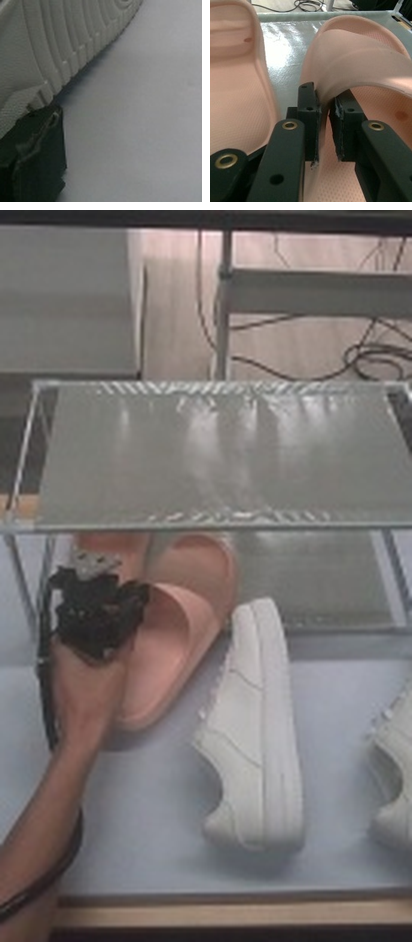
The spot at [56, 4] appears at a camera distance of 9.0 cm.
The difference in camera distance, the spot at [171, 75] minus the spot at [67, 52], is 2.2 cm.
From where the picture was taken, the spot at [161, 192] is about 9.9 cm away.
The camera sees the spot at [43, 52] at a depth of 9.2 cm.
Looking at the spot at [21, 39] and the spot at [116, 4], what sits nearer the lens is the spot at [21, 39].
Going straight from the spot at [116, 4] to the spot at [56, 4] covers 4.0 cm.
